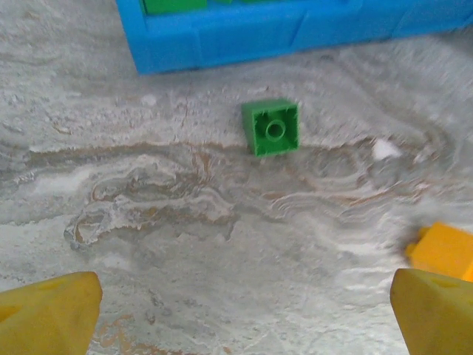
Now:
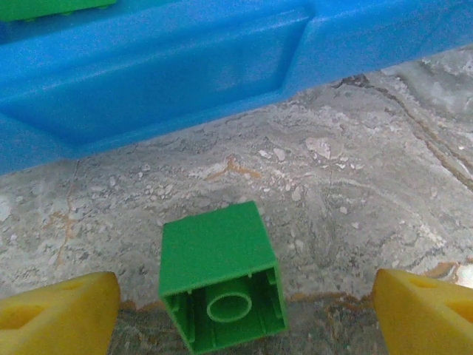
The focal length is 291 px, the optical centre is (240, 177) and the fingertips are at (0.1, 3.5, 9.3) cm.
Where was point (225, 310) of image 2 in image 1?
[272, 134]
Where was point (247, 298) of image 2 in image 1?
[283, 126]
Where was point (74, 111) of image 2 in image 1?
[214, 39]
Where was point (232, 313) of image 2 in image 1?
[276, 135]
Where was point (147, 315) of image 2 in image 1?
[228, 150]
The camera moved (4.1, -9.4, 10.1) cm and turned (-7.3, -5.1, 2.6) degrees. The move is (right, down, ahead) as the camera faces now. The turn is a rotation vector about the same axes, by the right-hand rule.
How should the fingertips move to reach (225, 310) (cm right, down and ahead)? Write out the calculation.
Same point in image 1: (272, 134)
Lens distortion: small
With the camera's turn undone = (272, 134) rotated by (7.3, 5.1, -2.6) degrees = (297, 92)
Shift in y = 92 - 310 = -218 px
Pixels from centre = 92 - 177 = -85 px
Depth = (focal length · move down - pixels from centre · move ahead) / shift = (291 · (-9.4) - (-85) · 10.1) / (-218) = (-2735.4 - (-858.5)) / (-218) = -1876.9 / (-218) = 8.6 cm
Right of the camera = (x - centre x) · depth / focal length = (225 - 240) · 8.6 / 291 = -0.4 cm
Down from the camera = (y - centre y) · depth / focal length = (310 - 177) · 8.6 / 291 = 3.9 cm
From the fingertips = (right, down, depth) - fingertips = (-0.4, 3.9, 8.6) - (0.1, 3.5, 9.3) = (-0.5, 0.4, -0.7) cm
Between the fingers? yes
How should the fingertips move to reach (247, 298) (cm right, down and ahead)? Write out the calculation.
Same point in image 1: (283, 126)
Lens distortion: small
With the camera's turn undone = (283, 126) rotated by (7.3, 5.1, -2.6) degrees = (308, 83)
Shift in y = 83 - 298 = -215 px
Pixels from centre = 83 - 177 = -94 px
Depth = (focal length · move down - pixels from centre · move ahead) / shift = (291 · (-9.4) - (-94) · 10.1) / (-215) = (-2735.4 - (-949.4)) / (-215) = -1786 / (-215) = 8.3 cm
Right of the camera = (x - centre x) · depth / focal length = (247 - 240) · 8.3 / 291 = 0.2 cm
Down from the camera = (y - centre y) · depth / focal length = (298 - 177) · 8.3 / 291 = 3.5 cm
From the fingertips = (right, down, depth) - fingertips = (0.2, 3.5, 8.3) - (0.1, 3.5, 9.3) = (0.1, 0.0, -1.0) cm
Between the fingers? yes
